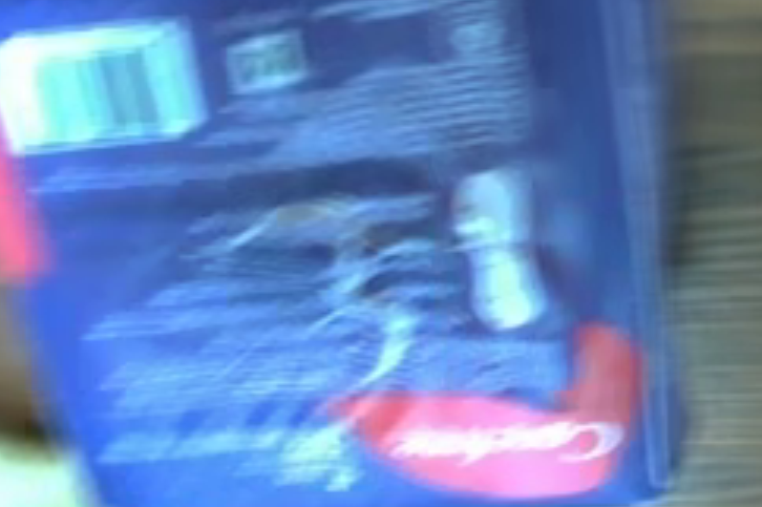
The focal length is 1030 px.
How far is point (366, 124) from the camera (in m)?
0.165
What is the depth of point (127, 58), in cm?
16.4
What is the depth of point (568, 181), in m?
0.166
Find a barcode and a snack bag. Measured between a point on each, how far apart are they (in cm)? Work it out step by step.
Barcode: at (89, 86), depth ≈ 16.8 cm
Snack bag: at (297, 77), depth ≈ 16.3 cm
Gap across the image ≈ 3.5 cm
Depth gap = 16.8 - 16.3 = 0.5 cm
Straight-line distance = √(gap across the image² + depth gap²) = √(3.5² + 0.5²) = 3.5 cm
